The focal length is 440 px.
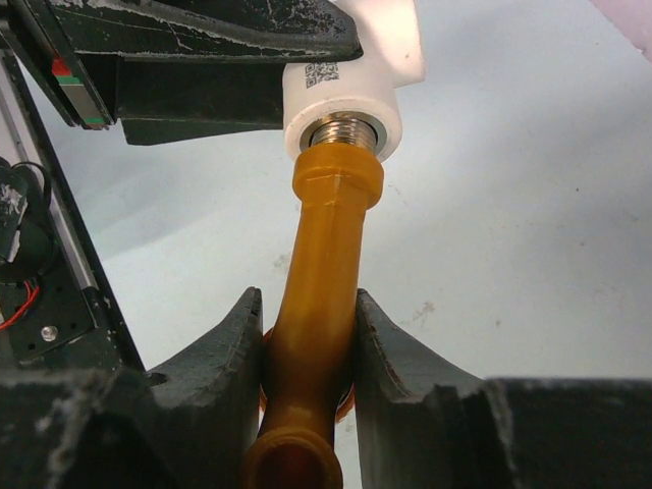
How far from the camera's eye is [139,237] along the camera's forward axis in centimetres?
44.2

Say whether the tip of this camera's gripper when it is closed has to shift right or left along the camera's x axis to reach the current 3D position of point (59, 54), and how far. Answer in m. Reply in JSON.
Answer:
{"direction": "left", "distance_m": 0.069}

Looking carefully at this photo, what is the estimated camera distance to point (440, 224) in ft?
1.553

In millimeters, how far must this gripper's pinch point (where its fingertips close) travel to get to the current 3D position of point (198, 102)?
80

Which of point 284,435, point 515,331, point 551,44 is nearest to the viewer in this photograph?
point 284,435

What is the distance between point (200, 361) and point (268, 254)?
362 millimetres

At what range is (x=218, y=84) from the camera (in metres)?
0.158

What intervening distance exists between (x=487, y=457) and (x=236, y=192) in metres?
0.448

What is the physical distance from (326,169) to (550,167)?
1.558 feet

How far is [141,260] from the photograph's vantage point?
435 mm

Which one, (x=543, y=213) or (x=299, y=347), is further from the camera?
(x=543, y=213)

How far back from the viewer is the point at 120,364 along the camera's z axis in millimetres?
396

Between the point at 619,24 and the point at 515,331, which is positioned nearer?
the point at 515,331

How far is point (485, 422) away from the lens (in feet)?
0.132

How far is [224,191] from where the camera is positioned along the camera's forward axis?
0.467m

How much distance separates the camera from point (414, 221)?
18.55 inches

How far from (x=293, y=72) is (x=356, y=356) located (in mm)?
87

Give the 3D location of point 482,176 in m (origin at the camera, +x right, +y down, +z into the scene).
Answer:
(0.175, -0.076, 0.499)

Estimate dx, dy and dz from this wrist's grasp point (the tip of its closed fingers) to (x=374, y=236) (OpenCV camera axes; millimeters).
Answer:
(56, -26, 313)

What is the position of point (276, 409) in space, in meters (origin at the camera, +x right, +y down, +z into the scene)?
(-0.012, 0.038, 0.101)

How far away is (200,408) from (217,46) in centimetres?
9.9

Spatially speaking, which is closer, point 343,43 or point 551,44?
point 343,43

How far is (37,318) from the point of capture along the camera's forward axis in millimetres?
396

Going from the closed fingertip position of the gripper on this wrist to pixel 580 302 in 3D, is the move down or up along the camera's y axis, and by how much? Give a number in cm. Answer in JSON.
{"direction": "down", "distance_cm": 4.1}

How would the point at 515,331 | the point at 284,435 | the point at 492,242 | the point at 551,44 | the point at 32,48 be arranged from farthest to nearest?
the point at 551,44 > the point at 492,242 > the point at 515,331 > the point at 32,48 > the point at 284,435

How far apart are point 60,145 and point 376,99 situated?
469mm

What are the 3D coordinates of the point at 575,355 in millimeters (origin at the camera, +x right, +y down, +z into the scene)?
(244, 109, 437)
